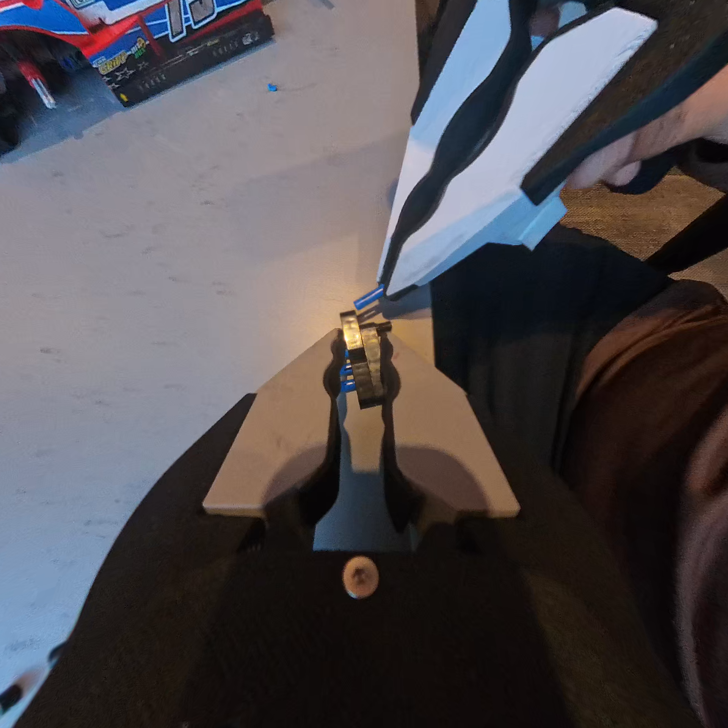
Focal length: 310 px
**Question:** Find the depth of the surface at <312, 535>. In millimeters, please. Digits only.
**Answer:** 137

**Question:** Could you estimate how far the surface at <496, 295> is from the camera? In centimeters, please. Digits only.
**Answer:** 25.5

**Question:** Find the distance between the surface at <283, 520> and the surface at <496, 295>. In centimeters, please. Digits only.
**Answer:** 24.6

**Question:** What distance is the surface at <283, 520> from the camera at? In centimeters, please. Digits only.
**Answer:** 6.4

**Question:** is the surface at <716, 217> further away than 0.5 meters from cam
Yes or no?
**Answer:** no

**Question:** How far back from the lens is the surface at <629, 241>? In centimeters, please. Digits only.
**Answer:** 90.9

